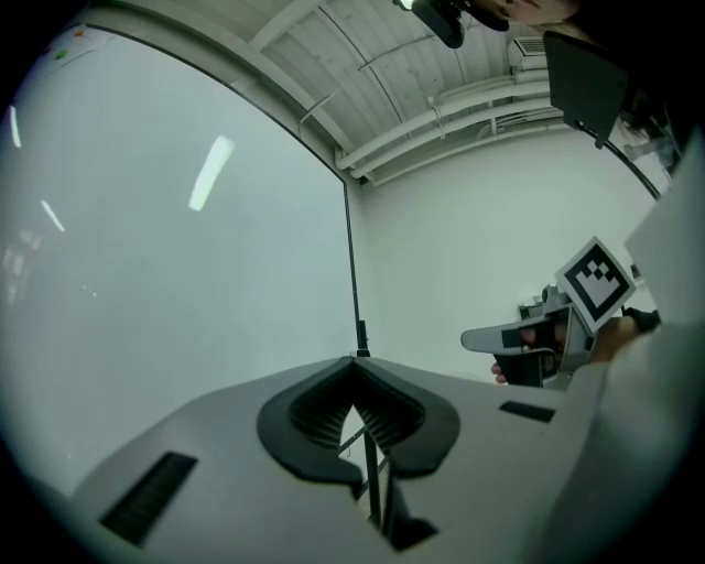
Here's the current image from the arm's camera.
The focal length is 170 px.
Tell me how far into the scene pixel (454, 262) sits, measured from the camera.
1.23 m.

Tell me the distance from the viewpoint to pixel (203, 272).
0.20 m.

From the camera's point of view, is pixel (384, 315) more than 3 m away?
No.

Check which of pixel (408, 270) and pixel (290, 246) is farther from the camera.
Pixel (408, 270).

Calculate the distance from pixel (290, 246) to pixel (380, 305).
1.21 m.

Distance of pixel (380, 305) from the lens?
1.46 m.

